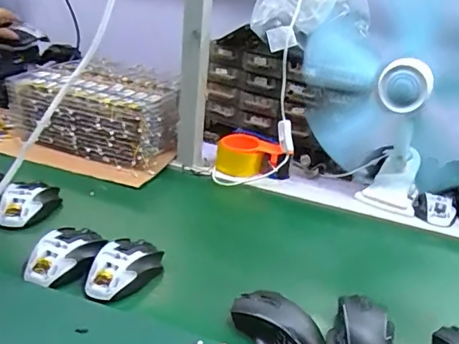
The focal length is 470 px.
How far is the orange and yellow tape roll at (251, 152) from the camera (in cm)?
92.7
